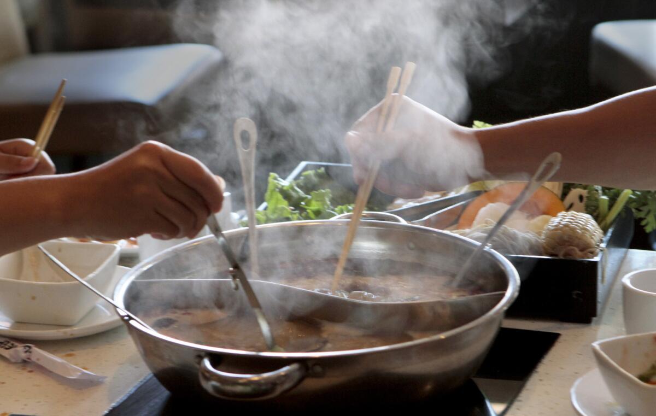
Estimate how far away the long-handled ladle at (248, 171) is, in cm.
148.8
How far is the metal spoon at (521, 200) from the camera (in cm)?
143.7
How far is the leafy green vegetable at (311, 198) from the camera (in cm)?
189.6
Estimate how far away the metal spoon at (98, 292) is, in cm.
144.6
